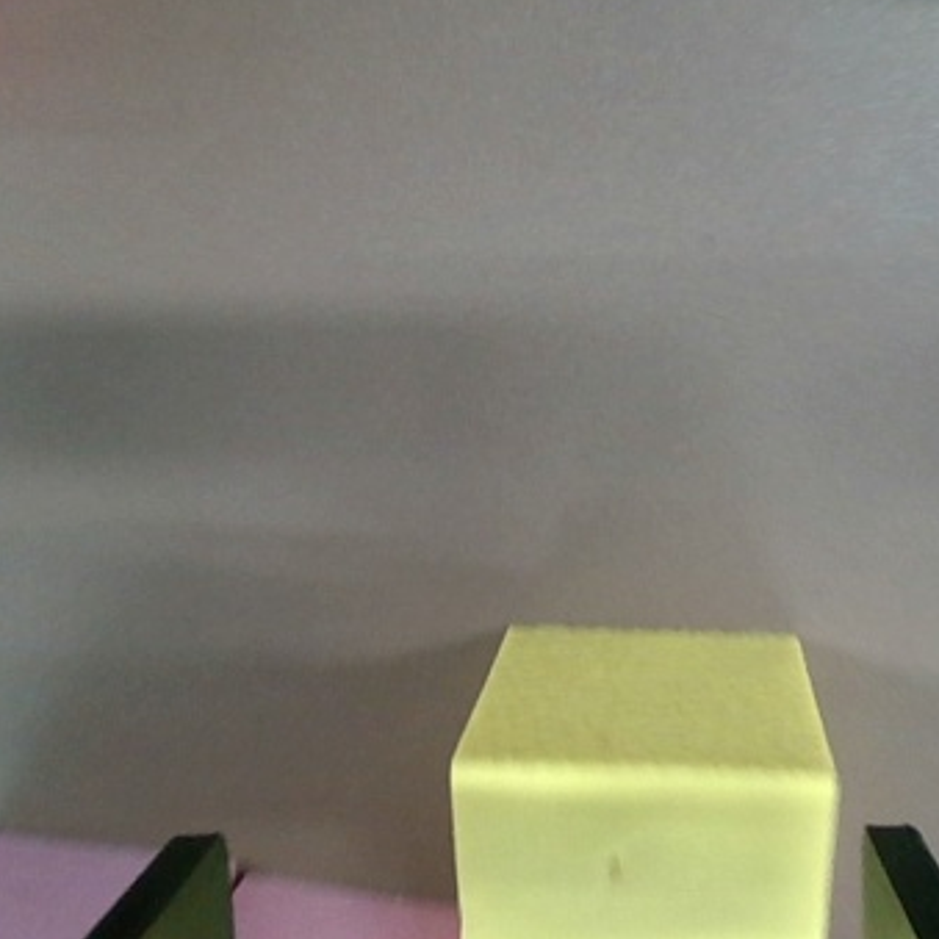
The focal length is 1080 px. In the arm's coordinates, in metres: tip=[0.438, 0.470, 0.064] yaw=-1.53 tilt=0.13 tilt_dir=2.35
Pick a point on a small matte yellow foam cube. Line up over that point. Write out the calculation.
Small matte yellow foam cube: pixel (646, 793)
Where the gripper would land: (549, 846)
Error right in the picture ~ 0.014 m
Error up in the picture ~ 0.008 m
Picture right, in the arm's axes = (cos(yaw), sin(yaw)) = (cos(-1.53), sin(-1.53)) = (0.041, -0.999)
Picture up, in the arm's axes = (-sin(yaw), cos(yaw)) = (0.999, 0.041)
Move = error right * picture right + error up * picture up = 0.014 * (0.041, -0.999) + 0.008 * (0.999, 0.041) = (0.009, -0.014) m
New position = tip + move = (0.438, 0.470) + (0.009, -0.014) = (0.447, 0.456) m
Distance to move = sqrt(0.009**2 + (-0.014)**2) = 0.017 m
Lined up already (within 0.02 m)? 0.017 < 0.02, so yes
